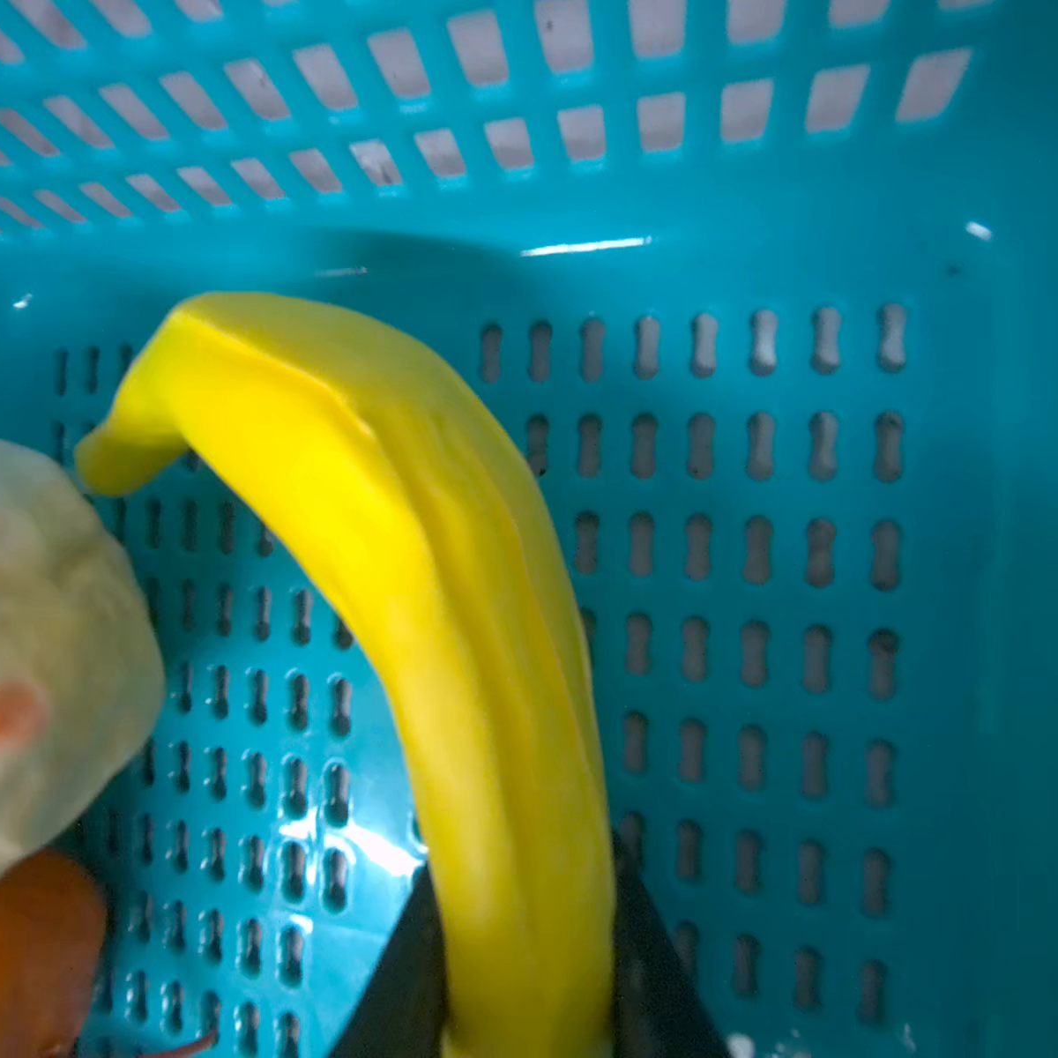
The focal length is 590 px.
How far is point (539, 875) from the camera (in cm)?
6.1
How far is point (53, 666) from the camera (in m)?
0.09
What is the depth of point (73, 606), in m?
0.10
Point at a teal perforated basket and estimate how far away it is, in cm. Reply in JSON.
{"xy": [895, 295], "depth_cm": 8.9}
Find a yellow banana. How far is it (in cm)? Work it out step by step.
Pixel: (337, 424)
Opposite edges: (196, 298), (611, 959)
Apparent size = sqrt((611 - 196)^2 + (959 - 298)^2) = 780 px
Physical size ≈ 8.7 cm
Depth = focal length * physical size / apparent size = 590 * 8.7 / 780 = 6.6 cm
